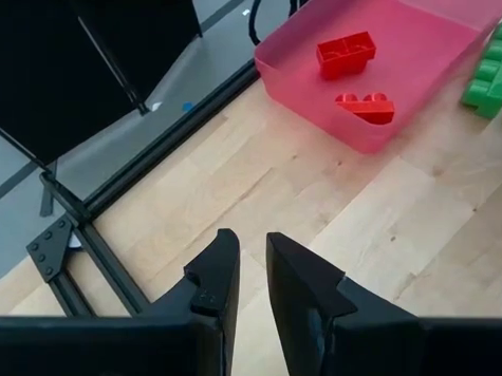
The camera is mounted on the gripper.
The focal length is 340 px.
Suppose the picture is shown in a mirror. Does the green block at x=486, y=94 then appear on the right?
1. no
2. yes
1
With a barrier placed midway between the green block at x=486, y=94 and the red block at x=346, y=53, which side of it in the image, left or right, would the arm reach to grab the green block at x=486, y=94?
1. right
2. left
1
